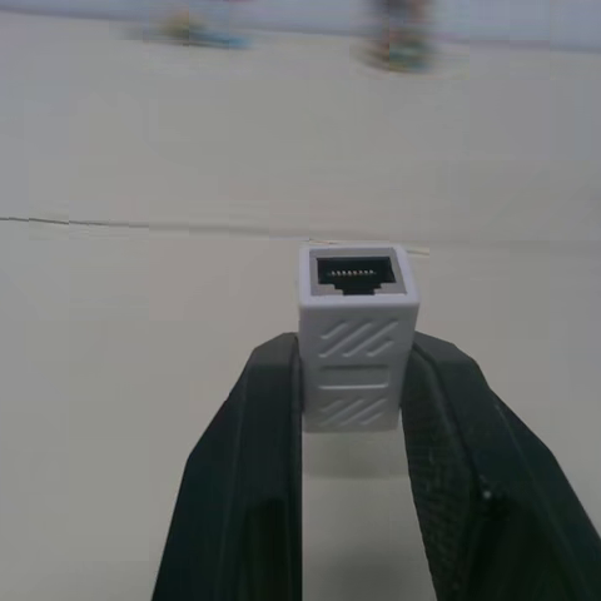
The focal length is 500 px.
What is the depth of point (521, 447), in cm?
6.3
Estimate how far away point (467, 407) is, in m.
0.068
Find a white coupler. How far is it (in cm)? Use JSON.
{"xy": [357, 328], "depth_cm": 8.2}
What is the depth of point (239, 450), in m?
0.064
